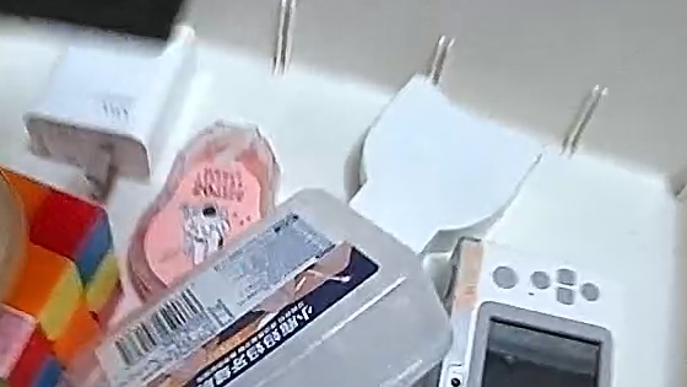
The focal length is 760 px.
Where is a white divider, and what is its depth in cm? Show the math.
Position in the image: (444, 155)
Edges: (373, 122), (498, 217)
Size in the image = √((498 - 373)² + (217 - 122)²) = 157 px
True size ≈ 5.2 cm
Depth = focal length × true size / size in the image = 760 × 5.2 / 157 = 25.2 cm
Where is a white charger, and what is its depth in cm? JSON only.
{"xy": [98, 105], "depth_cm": 24.5}
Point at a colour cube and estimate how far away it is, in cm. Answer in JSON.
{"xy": [38, 312], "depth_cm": 17.7}
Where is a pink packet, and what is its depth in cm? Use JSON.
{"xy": [203, 202], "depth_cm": 23.8}
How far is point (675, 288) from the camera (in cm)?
24.8
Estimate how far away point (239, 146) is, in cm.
25.0
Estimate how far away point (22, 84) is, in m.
0.28
